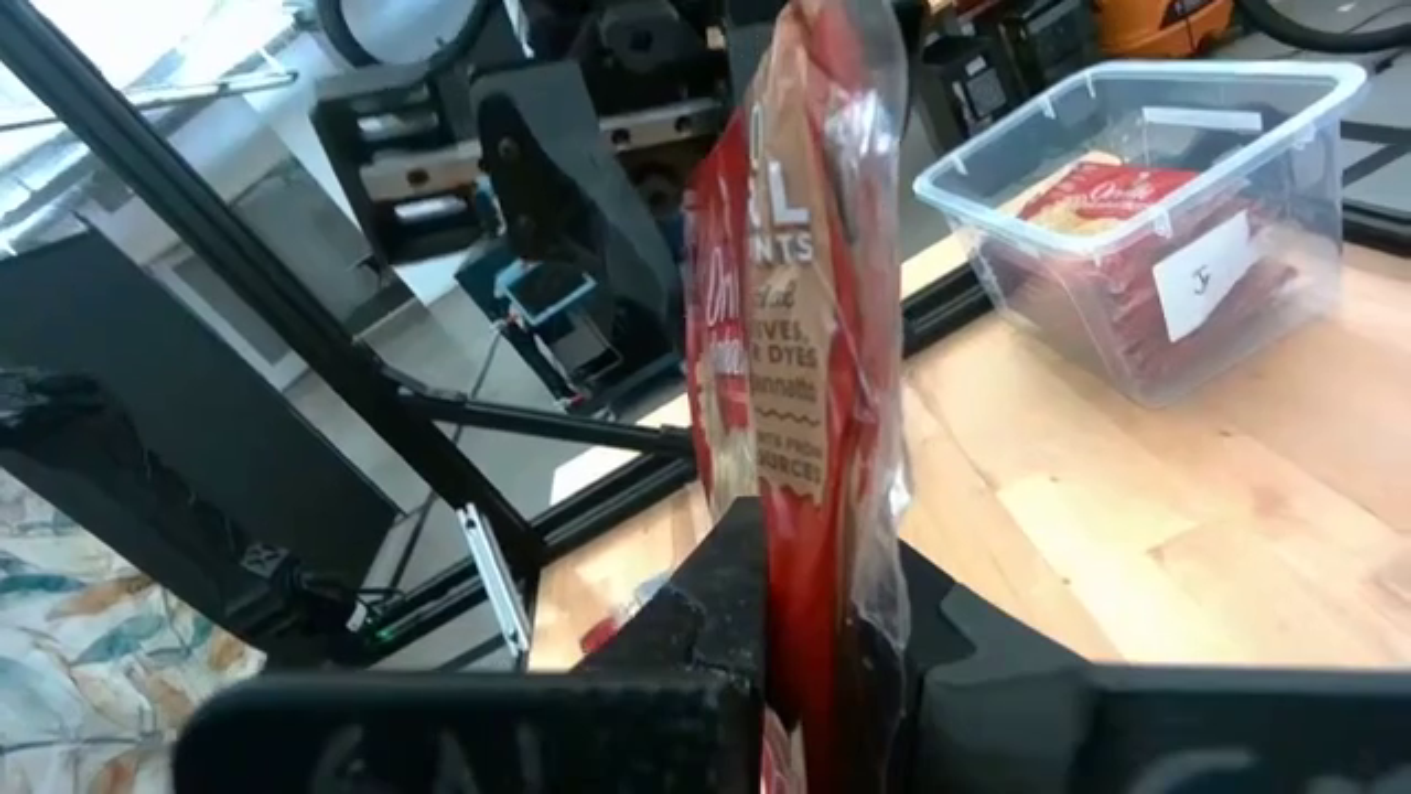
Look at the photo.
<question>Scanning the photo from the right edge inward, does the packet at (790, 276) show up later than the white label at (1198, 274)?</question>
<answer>yes</answer>
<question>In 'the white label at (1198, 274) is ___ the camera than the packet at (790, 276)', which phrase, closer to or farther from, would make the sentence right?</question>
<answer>farther from</answer>
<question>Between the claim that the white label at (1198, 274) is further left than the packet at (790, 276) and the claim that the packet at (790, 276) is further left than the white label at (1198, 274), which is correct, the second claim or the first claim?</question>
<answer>the second claim</answer>
